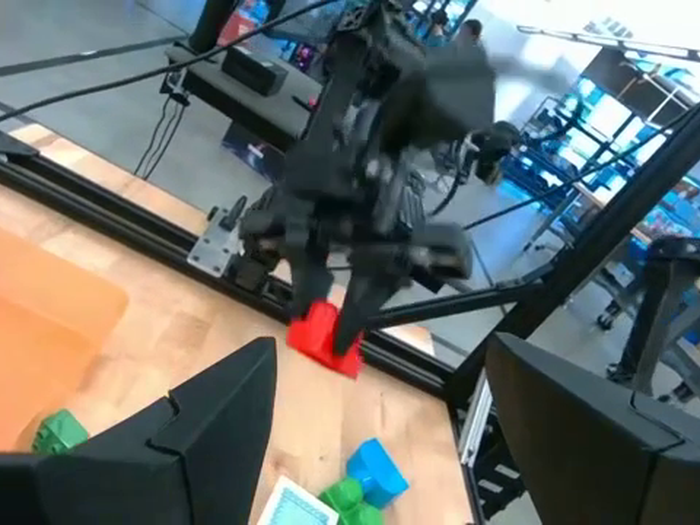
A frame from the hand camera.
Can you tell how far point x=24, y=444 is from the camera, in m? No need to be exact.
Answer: 0.32
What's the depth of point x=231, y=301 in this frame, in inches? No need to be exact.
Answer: 25
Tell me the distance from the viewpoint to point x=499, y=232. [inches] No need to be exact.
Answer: 196
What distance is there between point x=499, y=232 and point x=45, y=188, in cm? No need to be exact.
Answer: 481
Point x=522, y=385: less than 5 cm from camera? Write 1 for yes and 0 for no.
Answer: 0
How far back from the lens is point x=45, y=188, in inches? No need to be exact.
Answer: 23
